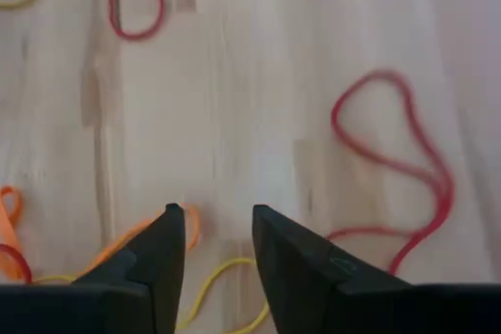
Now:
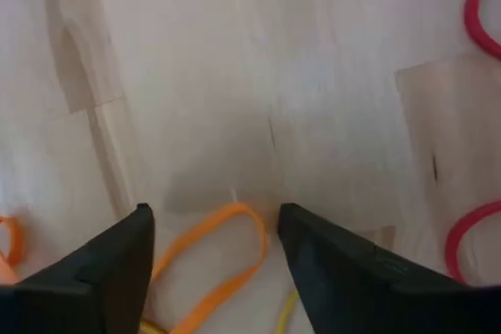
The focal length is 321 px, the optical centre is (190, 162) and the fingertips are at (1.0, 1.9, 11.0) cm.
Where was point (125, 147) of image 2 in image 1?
[115, 157]
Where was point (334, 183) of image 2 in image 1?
[247, 201]
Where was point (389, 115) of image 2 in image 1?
[285, 166]
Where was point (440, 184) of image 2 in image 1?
[312, 213]
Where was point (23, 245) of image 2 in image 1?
[21, 212]
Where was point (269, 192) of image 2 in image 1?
[205, 199]
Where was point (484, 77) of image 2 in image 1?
[341, 154]
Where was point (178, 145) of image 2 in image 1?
[151, 162]
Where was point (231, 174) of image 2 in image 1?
[182, 184]
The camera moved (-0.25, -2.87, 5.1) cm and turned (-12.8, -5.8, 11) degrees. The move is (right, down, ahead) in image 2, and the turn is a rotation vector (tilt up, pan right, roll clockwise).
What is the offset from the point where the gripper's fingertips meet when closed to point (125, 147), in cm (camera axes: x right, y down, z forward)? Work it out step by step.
Same point in image 1: (115, 157)
Lens distortion: small
With the camera's turn undone = (115, 157) rotated by (12.8, 5.8, -11) degrees = (141, 97)
Disparity in y = 97 - 147 = -50 px
Pixels from centre = 97 - 162 = -65 px
Depth = (focal length × move down - pixels from centre × move ahead) / disparity = (321 × (-2.87) - (-65) × 5.1) / (-50) = (-921.27 - (-331.5)) / (-50) = -589.77 / (-50) = 11.8 cm
Right of the camera = (x - centre x) × depth / focal length = (125 - 190) × 11.8 / 321 = -2.4 cm
Down from the camera = (y - centre y) × depth / focal length = (147 - 162) × 11.8 / 321 = -0.6 cm
From the fingertips = (right, down, depth) - fingertips = (-2.4, -0.6, 11.8) - (1.0, 1.9, 11.0) = (-3.4, -2.5, 0.8) cm
Would closing now pinch that exact spot? no
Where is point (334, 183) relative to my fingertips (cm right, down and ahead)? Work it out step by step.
Same point in image 1: (247, 201)
Lens distortion: small
With the camera's turn undone = (247, 201) rotated by (12.8, 5.8, -11) degrees = (281, 114)
Disparity in y = 114 - 183 = -69 px
Pixels from centre = 114 - 162 = -48 px
Depth = (focal length × move down - pixels from centre × move ahead) / disparity = (321 × (-2.87) - (-48) × 5.1) / (-69) = (-921.27 - (-244.8)) / (-69) = -676.47 / (-69) = 9.8 cm
Right of the camera = (x - centre x) × depth / focal length = (334 - 190) × 9.8 / 321 = 4.4 cm
Down from the camera = (y - centre y) × depth / focal length = (183 - 162) × 9.8 / 321 = 0.6 cm
From the fingertips = (right, down, depth) - fingertips = (4.4, 0.6, 9.8) - (1.0, 1.9, 11.0) = (3.4, -1.3, -1.2) cm
Would closing now pinch that exact spot? maybe
